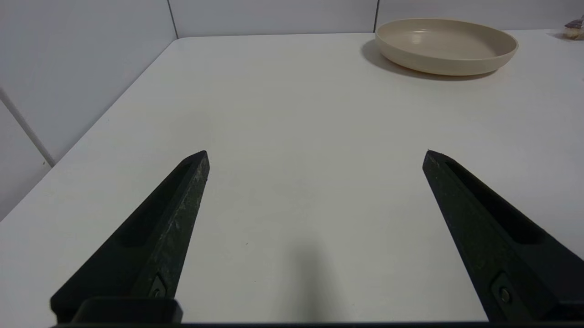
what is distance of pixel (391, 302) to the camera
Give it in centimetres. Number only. 20.0
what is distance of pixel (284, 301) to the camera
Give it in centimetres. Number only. 20.3
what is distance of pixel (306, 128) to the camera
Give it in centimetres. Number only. 34.5
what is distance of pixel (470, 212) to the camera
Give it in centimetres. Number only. 9.7
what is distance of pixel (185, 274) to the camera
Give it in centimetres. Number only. 21.9
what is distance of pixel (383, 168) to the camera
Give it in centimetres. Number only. 29.1
